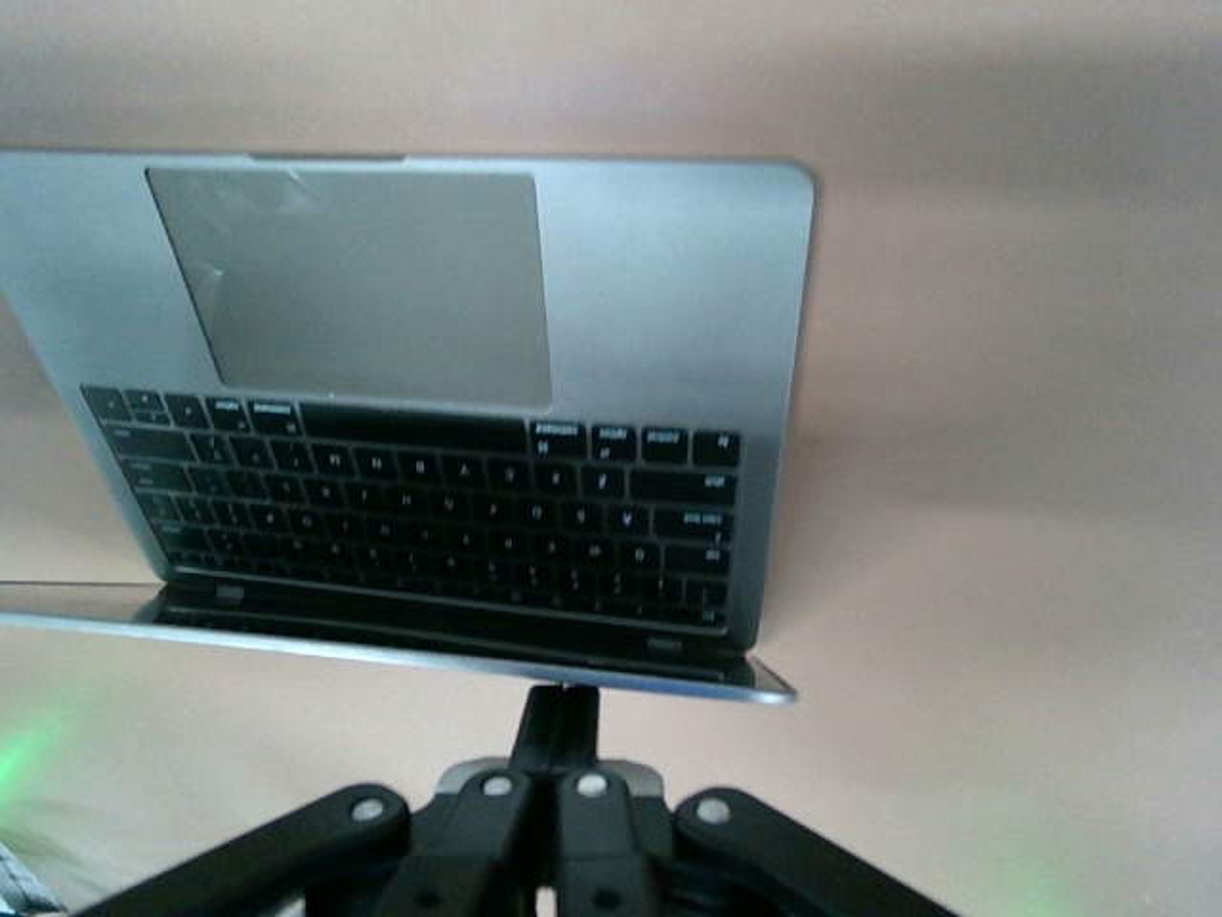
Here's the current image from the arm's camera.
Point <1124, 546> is 0 mm above the tabletop.
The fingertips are 138 mm off the tabletop.
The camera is 234 mm above the tabletop.
